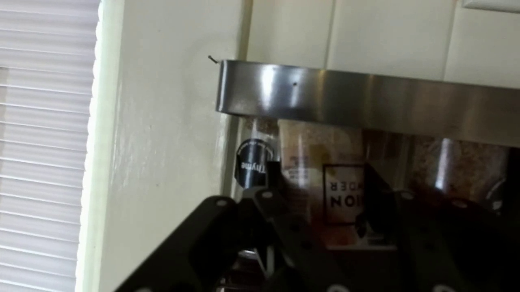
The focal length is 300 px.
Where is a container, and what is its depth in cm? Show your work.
Pixel: (320, 147)
Endpoints: (287, 184), (363, 181)
Span in pixels = sqrt((363 - 287)^2 + (184 - 181)^2) = 76 px
True span: about 3.8 cm
Depth = focal length * true span / span in pixels = 300 * 3.8 / 76 = 15.0 cm
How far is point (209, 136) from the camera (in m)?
0.21
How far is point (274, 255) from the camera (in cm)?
10.3
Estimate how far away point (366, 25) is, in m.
0.21
